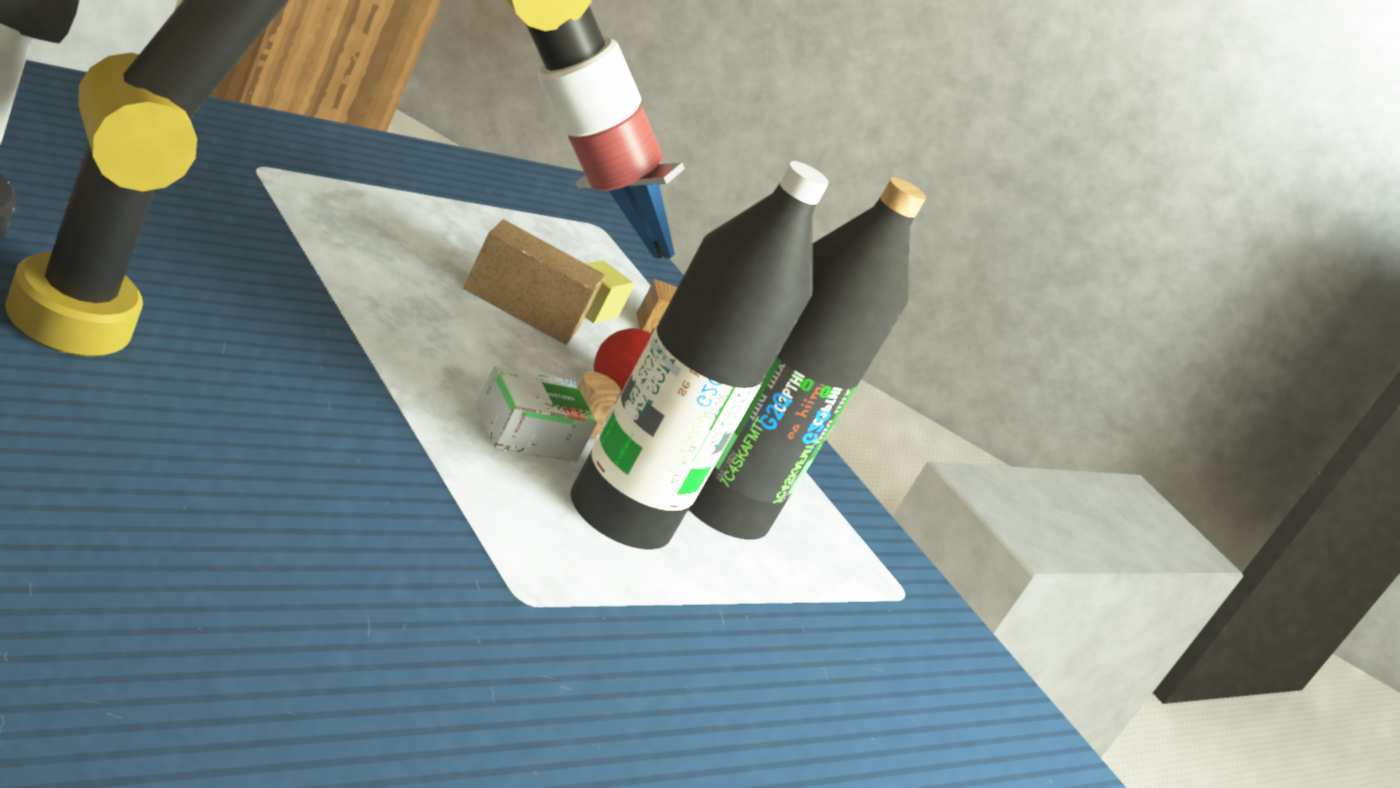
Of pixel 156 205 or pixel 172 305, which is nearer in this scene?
pixel 172 305

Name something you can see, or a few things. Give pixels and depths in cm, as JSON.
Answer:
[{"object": "box", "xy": [533, 281], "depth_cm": 143.6}]

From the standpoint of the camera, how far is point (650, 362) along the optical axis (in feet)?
3.865

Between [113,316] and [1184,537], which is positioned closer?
[113,316]

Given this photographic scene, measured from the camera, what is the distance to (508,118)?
4.131m

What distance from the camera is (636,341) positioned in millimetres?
1379

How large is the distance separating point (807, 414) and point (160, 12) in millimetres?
2456

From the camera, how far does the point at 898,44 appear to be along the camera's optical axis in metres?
3.820

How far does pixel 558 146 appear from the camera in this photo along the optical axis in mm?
4123

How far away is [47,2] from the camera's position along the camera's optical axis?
106.7cm

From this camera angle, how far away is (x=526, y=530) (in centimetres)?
117.9

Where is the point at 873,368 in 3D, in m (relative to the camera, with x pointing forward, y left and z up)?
(4.114, -0.441, 0.065)

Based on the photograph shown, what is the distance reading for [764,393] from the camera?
1.255 meters

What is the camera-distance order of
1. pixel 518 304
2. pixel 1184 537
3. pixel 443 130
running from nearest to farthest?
pixel 518 304
pixel 1184 537
pixel 443 130

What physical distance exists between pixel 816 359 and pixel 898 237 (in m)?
0.111

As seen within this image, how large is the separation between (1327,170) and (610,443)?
9.628 ft

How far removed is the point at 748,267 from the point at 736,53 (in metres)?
2.897

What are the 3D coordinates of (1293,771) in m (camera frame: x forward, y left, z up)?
(3.441, -1.262, -0.803)
